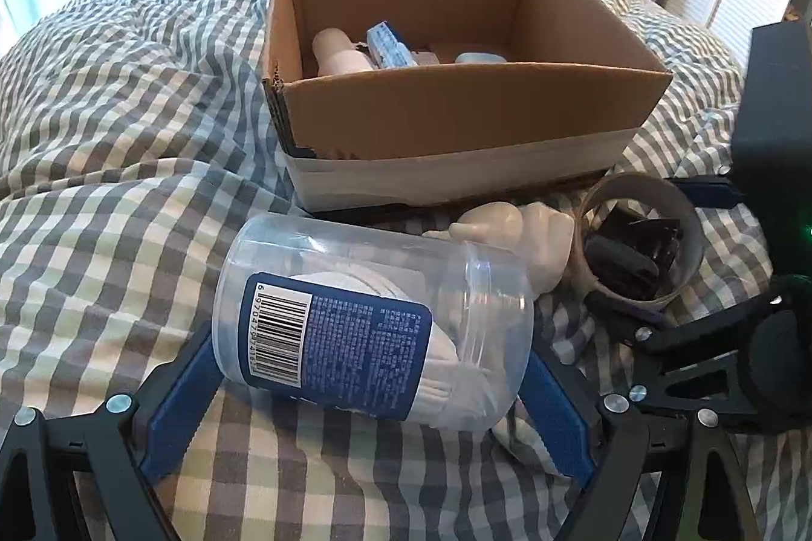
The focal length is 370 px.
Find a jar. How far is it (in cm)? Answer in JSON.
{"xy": [373, 322], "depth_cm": 8.8}
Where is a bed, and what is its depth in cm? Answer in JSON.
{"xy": [77, 149], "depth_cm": 14.7}
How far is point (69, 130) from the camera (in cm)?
15.9
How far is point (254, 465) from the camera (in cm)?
8.7
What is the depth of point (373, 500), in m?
0.096
